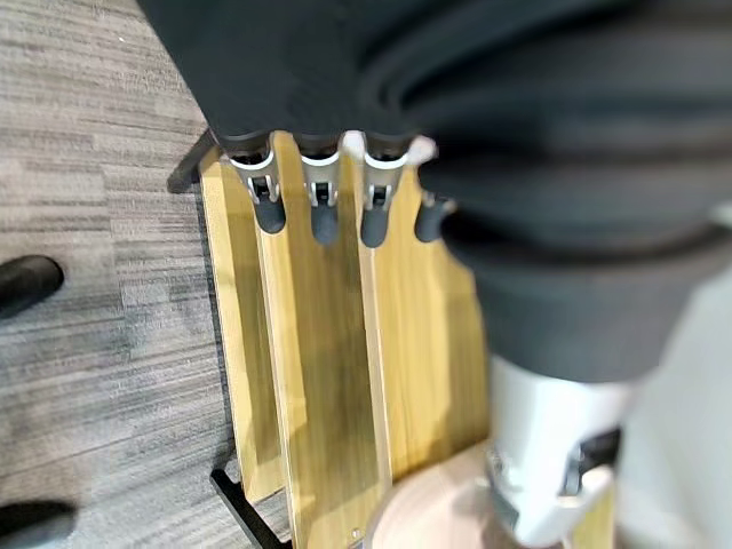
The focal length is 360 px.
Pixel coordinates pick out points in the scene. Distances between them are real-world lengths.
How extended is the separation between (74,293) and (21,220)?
112mm

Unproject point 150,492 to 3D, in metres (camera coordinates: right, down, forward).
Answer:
(-0.352, 0.311, 0.564)

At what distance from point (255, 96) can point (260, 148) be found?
1.57 inches

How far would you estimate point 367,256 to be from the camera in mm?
263

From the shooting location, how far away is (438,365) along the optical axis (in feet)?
1.03

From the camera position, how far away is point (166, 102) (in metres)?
0.55

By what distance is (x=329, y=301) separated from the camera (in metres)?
0.43

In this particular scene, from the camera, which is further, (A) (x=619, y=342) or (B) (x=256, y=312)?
(B) (x=256, y=312)

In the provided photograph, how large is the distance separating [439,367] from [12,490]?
1.929ft

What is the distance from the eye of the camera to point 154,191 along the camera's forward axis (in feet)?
1.81

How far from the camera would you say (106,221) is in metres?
0.52

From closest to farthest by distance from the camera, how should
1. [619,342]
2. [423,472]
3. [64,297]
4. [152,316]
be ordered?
[619,342] < [423,472] < [64,297] < [152,316]

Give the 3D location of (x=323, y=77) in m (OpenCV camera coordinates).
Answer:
(-0.009, -0.040, 0.064)

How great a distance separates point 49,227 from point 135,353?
208 millimetres

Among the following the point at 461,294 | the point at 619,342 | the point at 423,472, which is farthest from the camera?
the point at 461,294

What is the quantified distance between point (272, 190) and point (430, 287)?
0.599ft

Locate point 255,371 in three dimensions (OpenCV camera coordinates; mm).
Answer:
(-184, 118, 560)

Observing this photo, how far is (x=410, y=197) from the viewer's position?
275mm

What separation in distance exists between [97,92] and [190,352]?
1.333 ft

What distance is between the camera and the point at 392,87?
0.06m

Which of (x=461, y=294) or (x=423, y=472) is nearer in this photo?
(x=423, y=472)

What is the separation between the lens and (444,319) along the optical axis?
31.7 cm

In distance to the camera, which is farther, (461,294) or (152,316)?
(152,316)
